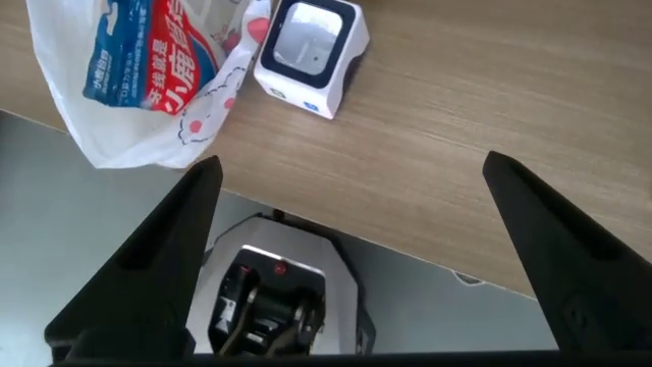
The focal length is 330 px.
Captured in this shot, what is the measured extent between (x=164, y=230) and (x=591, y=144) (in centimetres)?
39.0

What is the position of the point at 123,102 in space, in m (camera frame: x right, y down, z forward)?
(-0.186, -0.075, 0.304)

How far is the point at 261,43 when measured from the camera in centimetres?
35.5

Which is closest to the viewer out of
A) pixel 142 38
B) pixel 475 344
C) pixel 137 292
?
pixel 137 292

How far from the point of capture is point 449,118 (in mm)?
356

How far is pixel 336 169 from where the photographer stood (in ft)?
1.233

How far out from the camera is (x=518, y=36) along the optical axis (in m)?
0.351

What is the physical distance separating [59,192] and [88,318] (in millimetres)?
1729

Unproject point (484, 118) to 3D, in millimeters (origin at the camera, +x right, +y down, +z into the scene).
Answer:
(168, -68, 349)

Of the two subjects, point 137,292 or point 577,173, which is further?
point 577,173

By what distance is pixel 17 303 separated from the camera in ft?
4.520

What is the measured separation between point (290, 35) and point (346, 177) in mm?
162

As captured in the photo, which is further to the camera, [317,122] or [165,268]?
[317,122]

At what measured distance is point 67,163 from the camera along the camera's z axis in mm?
1412

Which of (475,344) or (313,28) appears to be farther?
(475,344)

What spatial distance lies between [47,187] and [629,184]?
1856mm

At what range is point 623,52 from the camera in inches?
12.89

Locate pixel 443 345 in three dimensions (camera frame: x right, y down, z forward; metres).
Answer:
(0.378, 0.516, 1.052)

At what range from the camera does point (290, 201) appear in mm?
383

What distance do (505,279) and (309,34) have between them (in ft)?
1.043

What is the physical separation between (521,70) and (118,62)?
1.296 feet

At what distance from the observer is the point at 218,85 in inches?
14.39

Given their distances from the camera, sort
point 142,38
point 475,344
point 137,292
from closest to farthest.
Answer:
point 137,292
point 142,38
point 475,344
